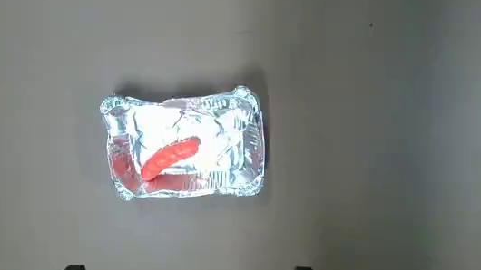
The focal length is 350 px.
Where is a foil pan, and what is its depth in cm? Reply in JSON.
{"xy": [226, 166], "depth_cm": 54.0}
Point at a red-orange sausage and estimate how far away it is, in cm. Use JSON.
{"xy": [171, 153], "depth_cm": 53.2}
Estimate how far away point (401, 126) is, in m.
0.528
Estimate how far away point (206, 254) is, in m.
0.583
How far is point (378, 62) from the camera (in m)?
0.510
